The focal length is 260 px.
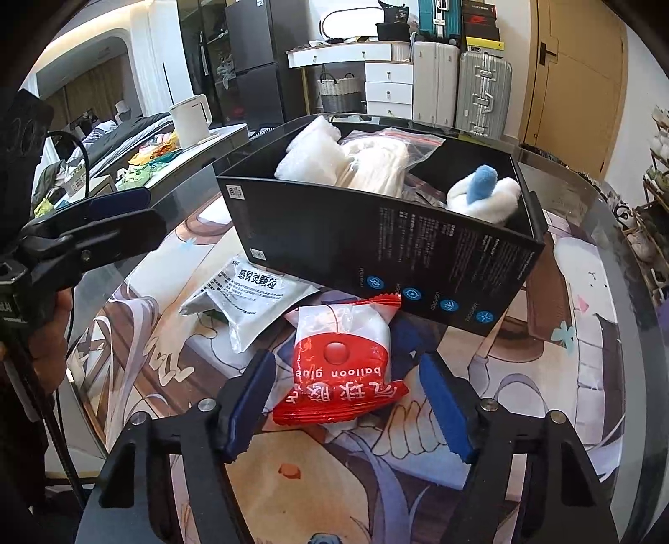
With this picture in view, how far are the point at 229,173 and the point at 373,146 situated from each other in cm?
9.3

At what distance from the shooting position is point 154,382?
12.4 centimetres

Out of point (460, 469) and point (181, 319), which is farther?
point (181, 319)

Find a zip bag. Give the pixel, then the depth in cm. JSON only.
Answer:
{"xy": [376, 163], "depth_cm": 13.6}

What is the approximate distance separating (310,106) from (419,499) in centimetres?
251.2

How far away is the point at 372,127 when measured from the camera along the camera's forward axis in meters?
0.18

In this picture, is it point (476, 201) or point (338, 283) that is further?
point (338, 283)

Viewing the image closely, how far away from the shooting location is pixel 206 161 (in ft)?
2.56

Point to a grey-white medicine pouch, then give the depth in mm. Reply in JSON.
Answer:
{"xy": [251, 297], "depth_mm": 154}

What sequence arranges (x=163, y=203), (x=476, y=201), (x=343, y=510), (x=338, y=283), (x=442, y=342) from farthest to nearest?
(x=163, y=203), (x=338, y=283), (x=442, y=342), (x=476, y=201), (x=343, y=510)

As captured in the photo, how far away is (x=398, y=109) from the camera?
1.48 meters

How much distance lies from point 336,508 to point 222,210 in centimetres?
27.3

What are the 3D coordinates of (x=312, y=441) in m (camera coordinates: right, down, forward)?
(-0.017, 0.073, 0.107)

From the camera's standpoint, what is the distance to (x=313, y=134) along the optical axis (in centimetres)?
13.9

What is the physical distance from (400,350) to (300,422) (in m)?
0.07

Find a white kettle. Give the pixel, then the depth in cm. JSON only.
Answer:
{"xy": [190, 119], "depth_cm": 73.3}

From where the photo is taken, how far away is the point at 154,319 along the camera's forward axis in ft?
0.51

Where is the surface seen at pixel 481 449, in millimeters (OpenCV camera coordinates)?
(38, 45, 54)

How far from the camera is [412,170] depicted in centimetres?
19.4

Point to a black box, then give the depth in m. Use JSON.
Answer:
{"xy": [376, 251], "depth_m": 0.125}

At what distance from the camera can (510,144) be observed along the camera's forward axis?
1.277ft
